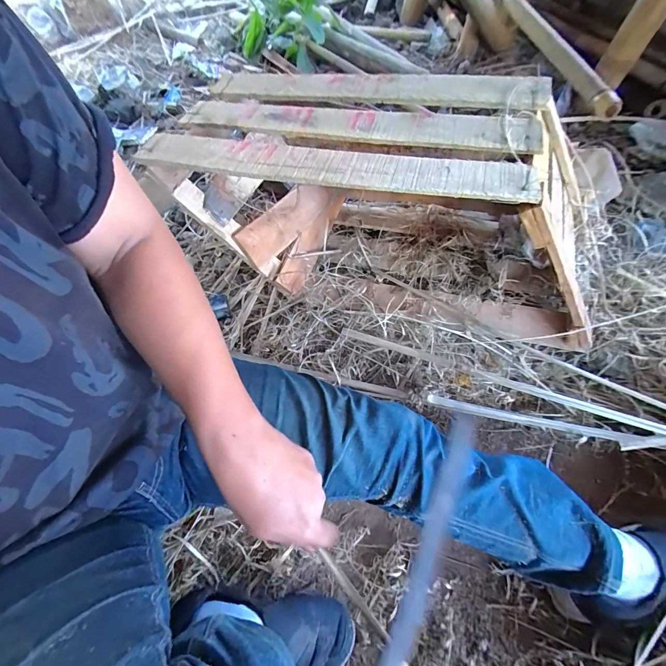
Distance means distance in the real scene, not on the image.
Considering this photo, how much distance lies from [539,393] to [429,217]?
1.572 ft

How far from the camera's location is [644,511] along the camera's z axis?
57.9 cm

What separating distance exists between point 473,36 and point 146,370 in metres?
1.695

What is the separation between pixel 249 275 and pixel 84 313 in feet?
1.870

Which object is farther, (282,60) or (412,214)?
(282,60)

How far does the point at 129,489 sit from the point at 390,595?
1.399ft

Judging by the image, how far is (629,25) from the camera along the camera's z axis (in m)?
1.061

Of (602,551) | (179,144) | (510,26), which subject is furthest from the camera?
(510,26)

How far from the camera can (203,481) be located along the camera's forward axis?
40.2cm

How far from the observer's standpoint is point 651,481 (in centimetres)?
59.4

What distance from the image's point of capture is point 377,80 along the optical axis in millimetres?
648

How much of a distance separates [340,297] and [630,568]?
2.044 ft

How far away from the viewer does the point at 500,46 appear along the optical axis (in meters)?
1.232

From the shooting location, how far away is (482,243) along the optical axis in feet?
2.595

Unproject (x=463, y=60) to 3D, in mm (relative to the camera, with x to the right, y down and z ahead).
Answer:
(466, -969, 1209)

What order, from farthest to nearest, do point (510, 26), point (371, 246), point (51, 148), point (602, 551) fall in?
point (510, 26), point (371, 246), point (602, 551), point (51, 148)

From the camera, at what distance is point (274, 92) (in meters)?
0.649

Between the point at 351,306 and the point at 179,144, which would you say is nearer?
the point at 179,144

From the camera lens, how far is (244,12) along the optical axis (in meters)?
1.599

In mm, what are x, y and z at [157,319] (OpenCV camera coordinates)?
(-146, -11, 283)

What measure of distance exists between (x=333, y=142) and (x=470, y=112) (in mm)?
236

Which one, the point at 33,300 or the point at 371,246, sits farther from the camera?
the point at 371,246

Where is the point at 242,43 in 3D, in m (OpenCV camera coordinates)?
(-0.384, -1.231, 1.444)
